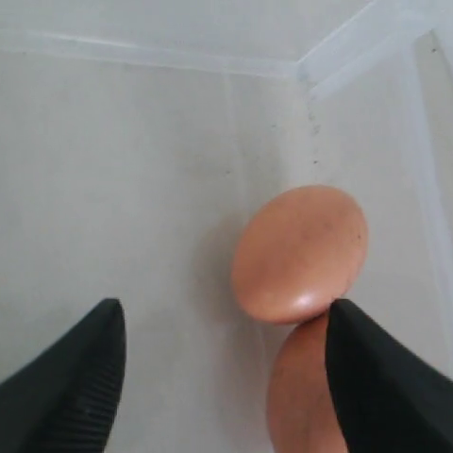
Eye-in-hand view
The sideways correction needed to align the end effector with the brown egg @ (301, 250) is 22 mm right.
Only counting the approach direction, the brown egg @ (301, 250) is forward of the fingertip plane by 29 mm.
In the eye-in-hand camera, the up/down gap between the gripper's aim and the brown egg @ (301, 250) is 9 mm up.
